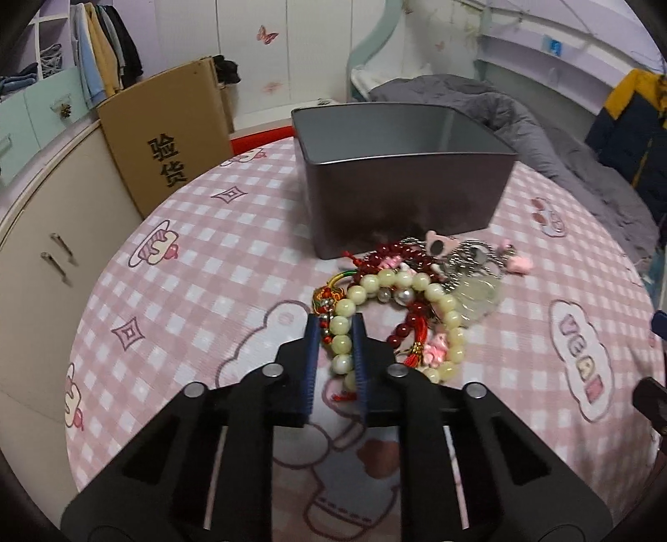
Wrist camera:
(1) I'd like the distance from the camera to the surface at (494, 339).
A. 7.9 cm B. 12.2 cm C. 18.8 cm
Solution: B
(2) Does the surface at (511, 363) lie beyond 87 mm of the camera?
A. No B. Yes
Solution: B
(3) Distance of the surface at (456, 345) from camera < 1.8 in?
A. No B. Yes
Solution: A
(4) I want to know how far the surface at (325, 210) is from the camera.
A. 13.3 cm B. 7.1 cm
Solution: A
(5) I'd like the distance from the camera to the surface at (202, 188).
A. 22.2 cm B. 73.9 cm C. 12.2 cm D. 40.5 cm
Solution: A
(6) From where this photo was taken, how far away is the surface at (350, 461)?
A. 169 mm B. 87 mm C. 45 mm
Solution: B
